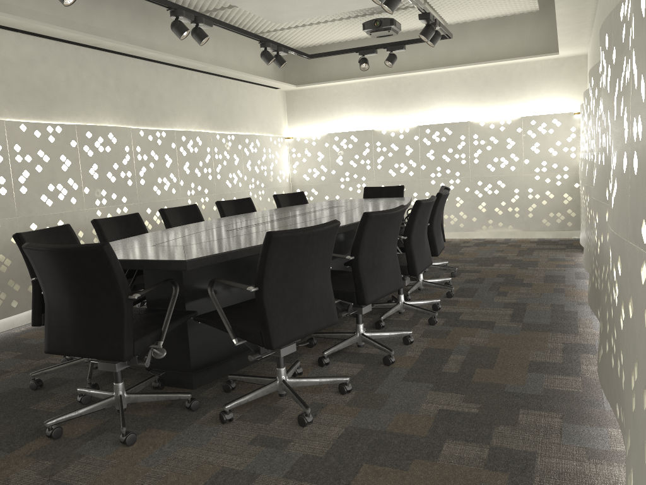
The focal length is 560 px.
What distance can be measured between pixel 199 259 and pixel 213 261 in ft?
0.23

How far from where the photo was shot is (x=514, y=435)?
1966 millimetres

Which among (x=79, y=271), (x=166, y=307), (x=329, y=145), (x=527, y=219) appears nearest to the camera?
(x=79, y=271)

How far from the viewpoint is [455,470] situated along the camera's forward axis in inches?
69.4

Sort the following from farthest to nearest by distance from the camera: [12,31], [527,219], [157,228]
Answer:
1. [527,219]
2. [157,228]
3. [12,31]

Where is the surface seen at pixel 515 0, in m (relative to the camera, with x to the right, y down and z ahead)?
(1.91, -2.40, 5.56)

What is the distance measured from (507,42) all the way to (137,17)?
403 cm

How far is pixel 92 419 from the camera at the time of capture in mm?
2310

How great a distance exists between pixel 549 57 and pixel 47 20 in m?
4.97

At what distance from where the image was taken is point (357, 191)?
7382 mm

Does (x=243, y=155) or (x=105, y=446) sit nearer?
(x=105, y=446)

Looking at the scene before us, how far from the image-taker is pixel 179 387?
2.59 meters

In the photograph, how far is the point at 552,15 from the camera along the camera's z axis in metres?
6.18

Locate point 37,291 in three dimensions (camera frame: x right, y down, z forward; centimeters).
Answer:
(-133, 23, 261)

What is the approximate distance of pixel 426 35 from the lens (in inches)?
167

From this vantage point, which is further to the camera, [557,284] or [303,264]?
[557,284]

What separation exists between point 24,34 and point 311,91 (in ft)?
13.3

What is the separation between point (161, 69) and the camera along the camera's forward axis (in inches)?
208

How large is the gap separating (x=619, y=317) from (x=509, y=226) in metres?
5.41

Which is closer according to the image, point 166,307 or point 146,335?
point 146,335

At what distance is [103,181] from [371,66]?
3.89 m

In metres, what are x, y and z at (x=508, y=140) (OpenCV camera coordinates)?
(2.17, -1.19, 6.55)

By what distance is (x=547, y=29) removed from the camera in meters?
6.22
